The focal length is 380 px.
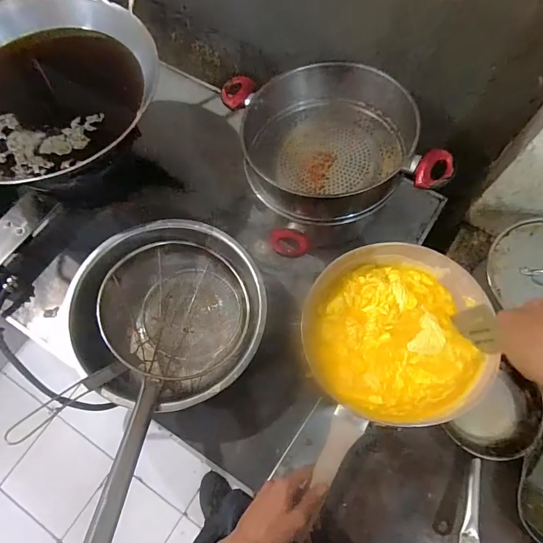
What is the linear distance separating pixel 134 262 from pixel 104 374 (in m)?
0.235

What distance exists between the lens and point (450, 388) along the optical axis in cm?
59.6

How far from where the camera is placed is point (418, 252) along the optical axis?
0.689 metres

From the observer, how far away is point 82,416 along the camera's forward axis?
4.292ft

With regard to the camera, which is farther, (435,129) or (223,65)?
(223,65)

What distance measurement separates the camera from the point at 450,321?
2.124 ft

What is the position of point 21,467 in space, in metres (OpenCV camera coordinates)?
(-0.899, 0.707, 1.234)

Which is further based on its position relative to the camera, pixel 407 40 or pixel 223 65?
pixel 223 65

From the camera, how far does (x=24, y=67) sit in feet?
2.678

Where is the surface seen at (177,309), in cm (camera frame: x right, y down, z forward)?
(-20.9, 8.9, 81.2)

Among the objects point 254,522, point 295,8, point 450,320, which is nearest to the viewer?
point 254,522

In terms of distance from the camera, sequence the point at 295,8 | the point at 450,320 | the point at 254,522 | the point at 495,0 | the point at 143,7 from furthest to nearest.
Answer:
the point at 143,7, the point at 295,8, the point at 495,0, the point at 450,320, the point at 254,522

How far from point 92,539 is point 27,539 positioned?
111.1cm

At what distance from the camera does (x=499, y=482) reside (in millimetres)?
741

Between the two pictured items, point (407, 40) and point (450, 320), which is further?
point (407, 40)

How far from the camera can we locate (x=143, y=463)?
4.090 feet

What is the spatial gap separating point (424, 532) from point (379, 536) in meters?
0.084

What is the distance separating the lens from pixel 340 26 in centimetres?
88.4

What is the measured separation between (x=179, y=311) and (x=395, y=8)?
746mm

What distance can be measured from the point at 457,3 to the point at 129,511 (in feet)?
5.264

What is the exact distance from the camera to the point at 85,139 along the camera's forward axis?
75.4 cm

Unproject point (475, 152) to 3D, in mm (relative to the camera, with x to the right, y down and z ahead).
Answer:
(442, -249, 875)

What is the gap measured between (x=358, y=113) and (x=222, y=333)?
1.868 feet
